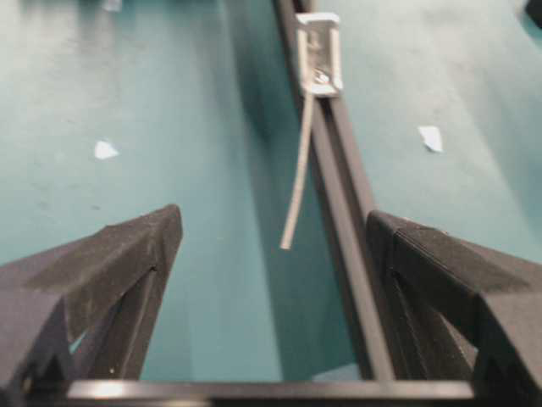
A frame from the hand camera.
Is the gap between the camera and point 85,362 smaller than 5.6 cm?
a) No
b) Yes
a) No

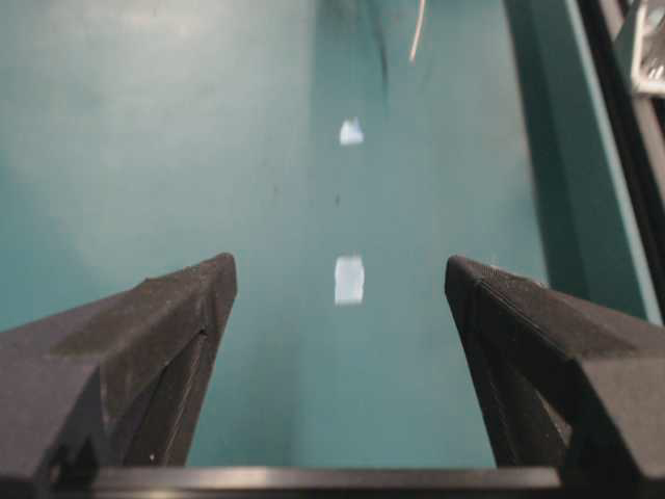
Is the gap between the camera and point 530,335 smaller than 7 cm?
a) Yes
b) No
b) No

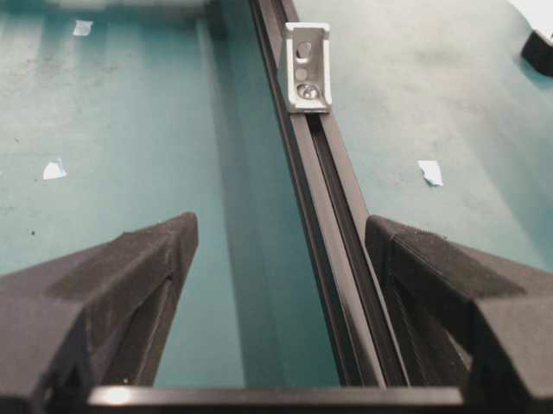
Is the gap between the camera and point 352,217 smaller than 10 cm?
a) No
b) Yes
a) No

